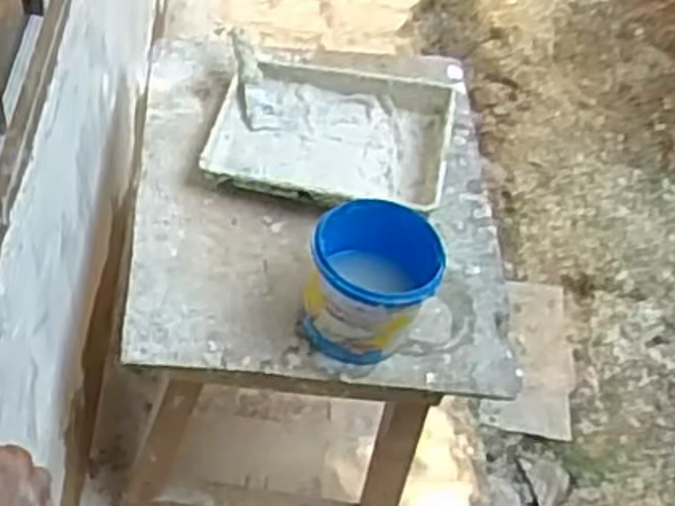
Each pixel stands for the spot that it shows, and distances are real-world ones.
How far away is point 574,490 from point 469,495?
31.6 cm

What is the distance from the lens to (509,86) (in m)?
2.817

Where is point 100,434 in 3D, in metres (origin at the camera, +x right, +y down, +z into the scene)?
(-0.453, 0.346, 1.688)

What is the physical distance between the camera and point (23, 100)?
3.342 ft

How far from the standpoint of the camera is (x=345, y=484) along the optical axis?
1.694 metres

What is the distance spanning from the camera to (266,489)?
5.274 feet

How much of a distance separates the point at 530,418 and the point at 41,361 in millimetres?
1208

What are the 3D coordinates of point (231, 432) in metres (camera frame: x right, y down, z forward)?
(-0.209, 0.345, 1.735)

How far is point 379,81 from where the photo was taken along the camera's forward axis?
155.4 centimetres

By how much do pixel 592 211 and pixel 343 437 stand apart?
42.38 inches

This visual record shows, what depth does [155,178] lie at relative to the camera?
1.401 metres

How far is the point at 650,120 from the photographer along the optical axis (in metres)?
2.794

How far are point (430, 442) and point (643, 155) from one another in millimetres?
1235

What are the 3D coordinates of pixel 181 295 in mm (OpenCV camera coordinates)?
(-220, 60, 1253)

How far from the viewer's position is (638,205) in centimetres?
255.8

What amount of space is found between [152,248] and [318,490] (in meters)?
0.640

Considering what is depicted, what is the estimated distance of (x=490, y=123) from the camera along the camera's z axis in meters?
2.696
